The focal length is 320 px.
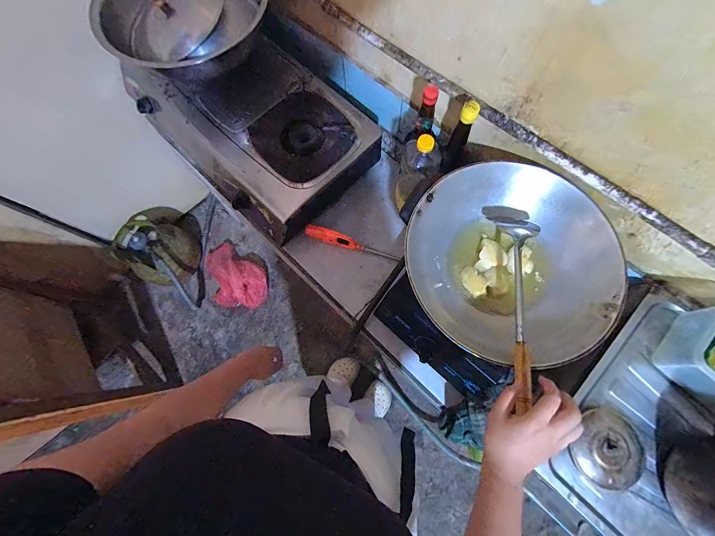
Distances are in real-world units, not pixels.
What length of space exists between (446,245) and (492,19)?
1.262 feet

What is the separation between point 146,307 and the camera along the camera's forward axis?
4.328ft

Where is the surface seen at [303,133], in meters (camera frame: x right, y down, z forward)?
(-0.131, -0.330, 0.777)

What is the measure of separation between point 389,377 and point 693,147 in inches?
43.88

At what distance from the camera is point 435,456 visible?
3.913ft

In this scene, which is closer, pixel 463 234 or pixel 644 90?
pixel 644 90

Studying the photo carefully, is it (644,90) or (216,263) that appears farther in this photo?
(216,263)

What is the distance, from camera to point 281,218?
2.398 feet

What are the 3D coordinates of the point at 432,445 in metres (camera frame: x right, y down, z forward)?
(0.284, 0.672, 1.206)

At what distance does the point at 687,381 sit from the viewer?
55.1 centimetres

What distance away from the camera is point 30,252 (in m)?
1.01

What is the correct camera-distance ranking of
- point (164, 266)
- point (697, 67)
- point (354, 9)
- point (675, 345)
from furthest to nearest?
point (164, 266) > point (354, 9) > point (675, 345) > point (697, 67)

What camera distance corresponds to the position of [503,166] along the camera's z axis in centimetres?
61.5

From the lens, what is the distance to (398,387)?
129.5cm

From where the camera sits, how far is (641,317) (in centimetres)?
60.0

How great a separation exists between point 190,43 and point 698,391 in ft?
4.03

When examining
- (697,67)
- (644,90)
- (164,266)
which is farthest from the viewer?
(164,266)

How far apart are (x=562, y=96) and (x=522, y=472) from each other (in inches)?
22.38

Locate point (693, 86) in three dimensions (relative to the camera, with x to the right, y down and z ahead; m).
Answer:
(0.421, -0.228, 0.397)

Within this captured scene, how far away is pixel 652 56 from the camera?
0.40m

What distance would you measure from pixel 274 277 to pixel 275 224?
2.215 feet

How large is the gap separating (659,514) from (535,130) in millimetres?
688

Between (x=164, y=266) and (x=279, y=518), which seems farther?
(x=164, y=266)
